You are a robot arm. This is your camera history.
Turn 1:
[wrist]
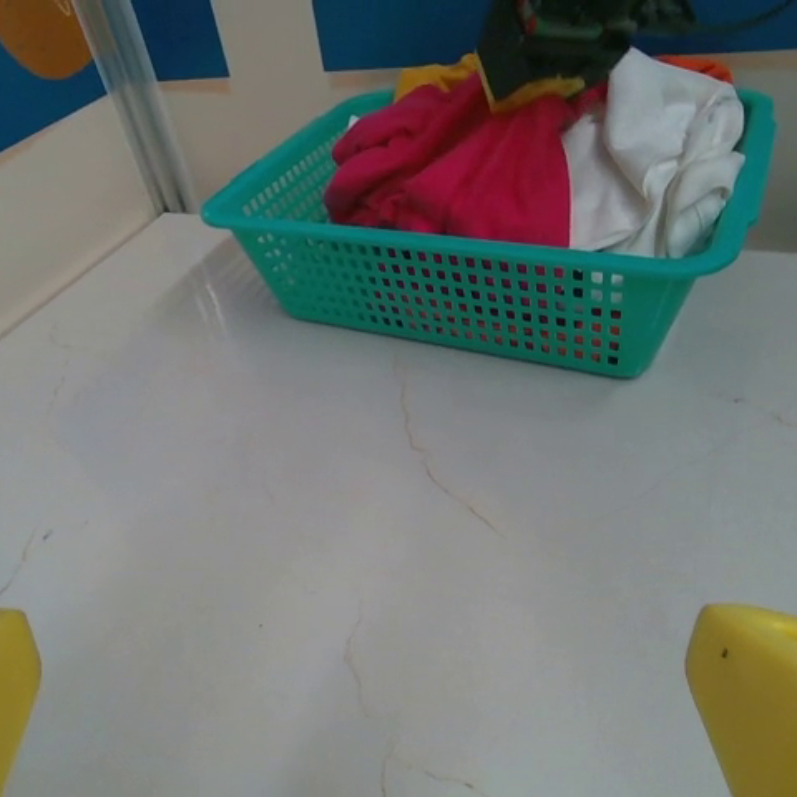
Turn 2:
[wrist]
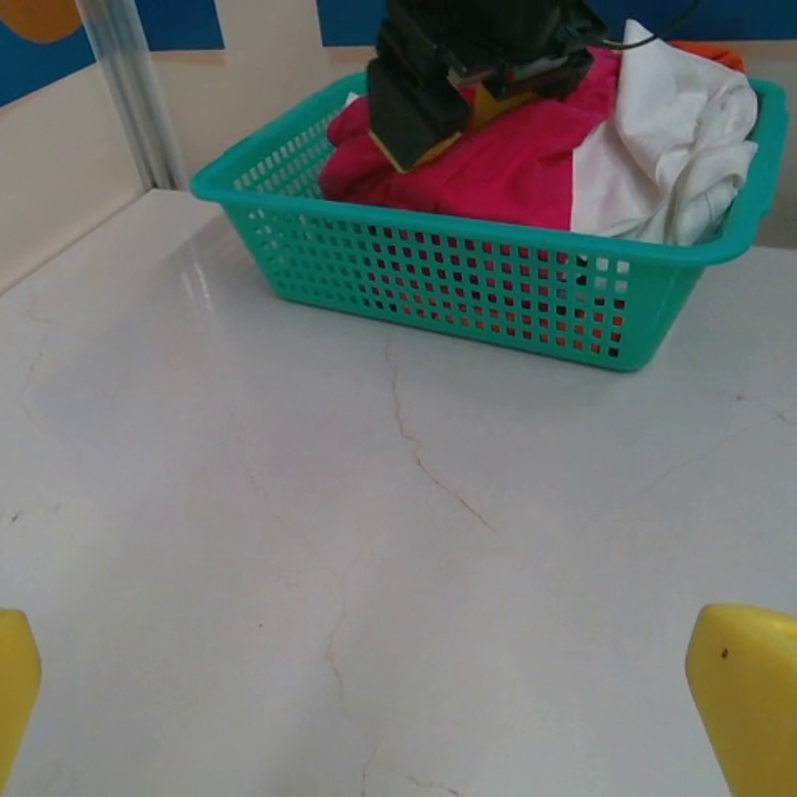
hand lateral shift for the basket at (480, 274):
right by 74 millimeters
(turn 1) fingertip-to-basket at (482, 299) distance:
343 millimeters
